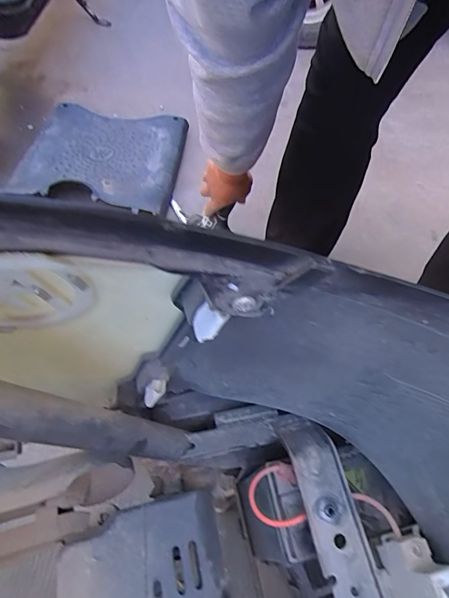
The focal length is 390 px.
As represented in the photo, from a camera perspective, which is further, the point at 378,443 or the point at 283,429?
the point at 283,429

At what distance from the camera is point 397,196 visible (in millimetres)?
994

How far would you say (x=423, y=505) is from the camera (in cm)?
26.9

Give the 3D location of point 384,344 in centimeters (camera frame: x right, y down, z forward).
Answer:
(8.2, 2.3, 20.1)

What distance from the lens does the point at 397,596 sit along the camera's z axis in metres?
0.27

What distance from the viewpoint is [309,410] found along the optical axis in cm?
29.8

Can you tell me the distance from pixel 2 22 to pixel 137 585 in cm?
133.3

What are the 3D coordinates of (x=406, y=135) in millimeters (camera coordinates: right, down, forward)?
(560, -503, 1173)

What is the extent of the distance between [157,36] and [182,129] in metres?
0.96

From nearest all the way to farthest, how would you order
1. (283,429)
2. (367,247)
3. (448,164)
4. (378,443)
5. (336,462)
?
(378,443), (336,462), (283,429), (367,247), (448,164)

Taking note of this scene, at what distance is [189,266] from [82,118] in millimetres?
1146

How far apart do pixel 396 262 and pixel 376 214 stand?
130 mm

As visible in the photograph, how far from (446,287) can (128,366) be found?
46.7 cm

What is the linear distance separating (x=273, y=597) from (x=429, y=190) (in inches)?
38.72

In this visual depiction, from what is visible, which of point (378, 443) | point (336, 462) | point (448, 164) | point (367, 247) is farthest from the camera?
point (448, 164)

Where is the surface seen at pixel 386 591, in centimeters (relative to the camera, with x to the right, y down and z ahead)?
(11.3, 20.2, 27.5)

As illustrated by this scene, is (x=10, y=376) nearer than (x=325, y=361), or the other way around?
(x=325, y=361)

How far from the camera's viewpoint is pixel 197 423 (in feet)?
1.25

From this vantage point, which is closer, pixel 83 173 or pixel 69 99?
pixel 83 173

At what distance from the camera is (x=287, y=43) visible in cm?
34.5

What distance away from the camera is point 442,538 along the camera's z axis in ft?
0.86

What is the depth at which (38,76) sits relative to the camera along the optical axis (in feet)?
4.19

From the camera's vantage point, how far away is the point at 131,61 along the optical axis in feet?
5.06
